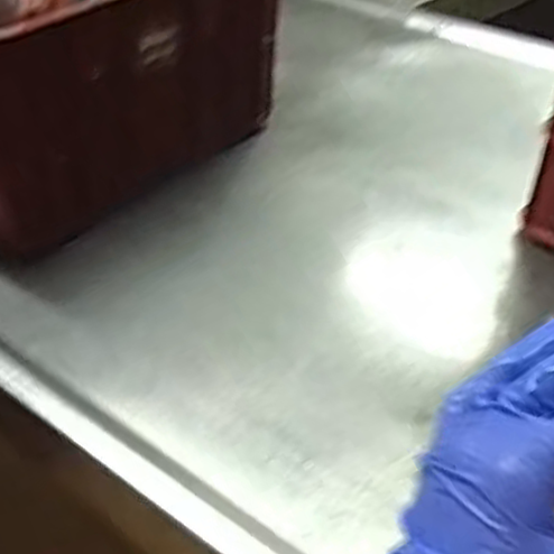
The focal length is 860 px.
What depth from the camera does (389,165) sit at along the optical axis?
1153mm

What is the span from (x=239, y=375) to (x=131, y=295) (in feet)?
0.561

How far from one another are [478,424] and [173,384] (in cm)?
52.5

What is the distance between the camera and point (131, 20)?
94.9 centimetres

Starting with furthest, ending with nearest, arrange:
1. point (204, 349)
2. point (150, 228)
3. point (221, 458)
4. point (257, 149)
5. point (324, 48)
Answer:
point (324, 48) → point (257, 149) → point (150, 228) → point (204, 349) → point (221, 458)

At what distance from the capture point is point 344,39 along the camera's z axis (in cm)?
155.4

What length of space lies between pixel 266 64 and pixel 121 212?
301mm

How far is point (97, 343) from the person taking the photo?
85.0cm

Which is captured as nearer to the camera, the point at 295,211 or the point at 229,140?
the point at 295,211

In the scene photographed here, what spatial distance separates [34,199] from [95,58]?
24.6 cm

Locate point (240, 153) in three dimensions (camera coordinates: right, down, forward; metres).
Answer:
(-0.051, -0.172, 1.190)

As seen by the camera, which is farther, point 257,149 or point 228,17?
point 257,149

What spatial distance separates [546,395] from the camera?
304mm

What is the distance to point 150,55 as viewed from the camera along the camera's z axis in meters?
0.999

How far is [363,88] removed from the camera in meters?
1.387

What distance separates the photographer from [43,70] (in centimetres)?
90.1

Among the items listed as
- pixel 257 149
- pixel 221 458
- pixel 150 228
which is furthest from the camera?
pixel 257 149

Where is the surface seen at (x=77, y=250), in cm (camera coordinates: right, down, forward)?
(-22.9, -3.0, 97.2)

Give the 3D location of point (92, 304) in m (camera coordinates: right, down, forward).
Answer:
(-0.197, 0.029, 0.904)

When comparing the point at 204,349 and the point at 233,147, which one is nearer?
the point at 204,349

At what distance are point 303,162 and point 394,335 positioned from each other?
0.377 m

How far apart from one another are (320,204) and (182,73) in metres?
0.237

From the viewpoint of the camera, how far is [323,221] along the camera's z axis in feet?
3.495
